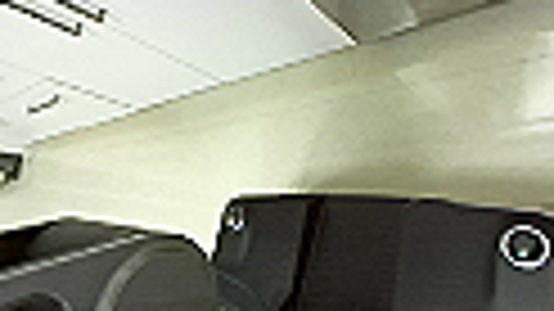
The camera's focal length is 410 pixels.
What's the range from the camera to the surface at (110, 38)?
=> 41.0 in
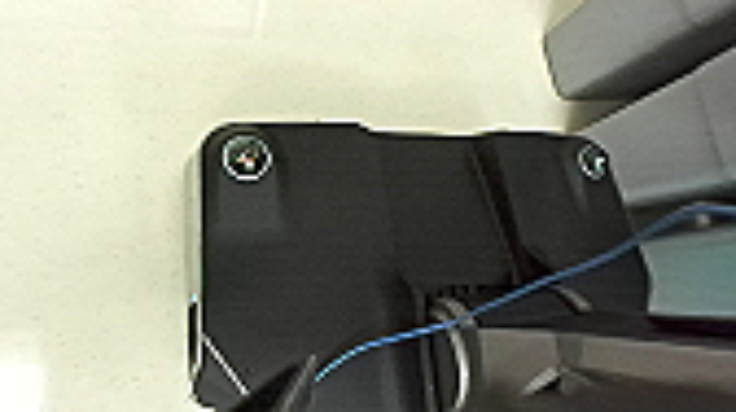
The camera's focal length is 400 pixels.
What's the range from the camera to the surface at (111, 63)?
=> 28.2 in
